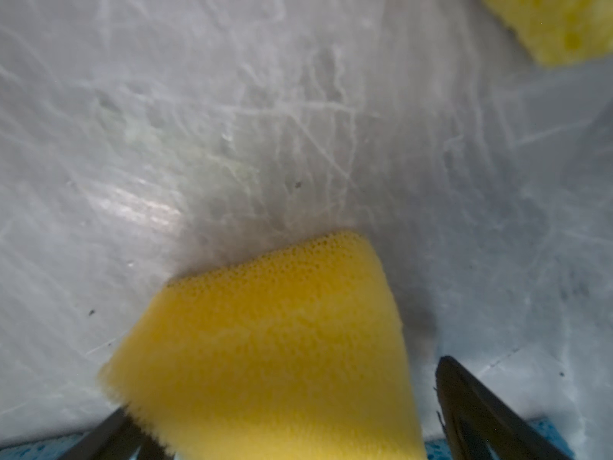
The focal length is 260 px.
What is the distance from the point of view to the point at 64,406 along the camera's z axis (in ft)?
0.357

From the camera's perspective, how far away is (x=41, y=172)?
0.227 feet

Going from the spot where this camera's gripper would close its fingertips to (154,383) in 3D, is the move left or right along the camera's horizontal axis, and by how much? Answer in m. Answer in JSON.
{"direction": "left", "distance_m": 0.038}

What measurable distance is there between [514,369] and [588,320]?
0.033 m

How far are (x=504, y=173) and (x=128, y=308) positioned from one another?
0.124 meters

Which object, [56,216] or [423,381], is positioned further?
[423,381]

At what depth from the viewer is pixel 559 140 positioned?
68 millimetres

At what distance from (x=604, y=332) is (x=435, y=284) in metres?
0.080

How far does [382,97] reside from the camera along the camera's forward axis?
6.3 centimetres

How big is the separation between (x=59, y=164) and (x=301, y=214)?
0.064m

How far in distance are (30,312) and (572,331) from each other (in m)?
0.198

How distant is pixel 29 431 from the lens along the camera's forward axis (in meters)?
0.115

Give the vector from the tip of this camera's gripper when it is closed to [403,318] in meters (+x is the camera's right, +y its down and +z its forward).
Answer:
(0.032, -0.019, -0.002)

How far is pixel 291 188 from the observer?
0.072 meters

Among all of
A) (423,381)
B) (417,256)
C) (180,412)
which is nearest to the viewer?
(180,412)

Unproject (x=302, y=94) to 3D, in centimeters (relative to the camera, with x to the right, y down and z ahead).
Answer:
(-0.1, -3.1, 6.2)

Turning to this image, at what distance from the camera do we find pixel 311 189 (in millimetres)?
72

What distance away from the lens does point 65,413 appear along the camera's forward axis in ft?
0.363

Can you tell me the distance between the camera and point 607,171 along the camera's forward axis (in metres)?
0.072

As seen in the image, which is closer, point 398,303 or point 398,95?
point 398,95

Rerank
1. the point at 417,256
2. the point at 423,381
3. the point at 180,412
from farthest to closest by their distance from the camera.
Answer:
the point at 423,381 > the point at 417,256 > the point at 180,412

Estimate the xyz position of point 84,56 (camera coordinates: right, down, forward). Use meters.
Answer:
(-0.049, -0.036, 0.058)

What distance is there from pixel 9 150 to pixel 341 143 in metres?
0.084

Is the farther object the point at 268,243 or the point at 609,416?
the point at 609,416

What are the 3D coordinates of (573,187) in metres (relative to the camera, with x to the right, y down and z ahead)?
(0.080, -0.012, 0.074)

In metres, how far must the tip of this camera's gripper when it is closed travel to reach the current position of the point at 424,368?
0.047

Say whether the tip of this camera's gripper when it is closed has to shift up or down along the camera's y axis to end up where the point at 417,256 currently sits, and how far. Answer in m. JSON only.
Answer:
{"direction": "up", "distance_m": 0.041}
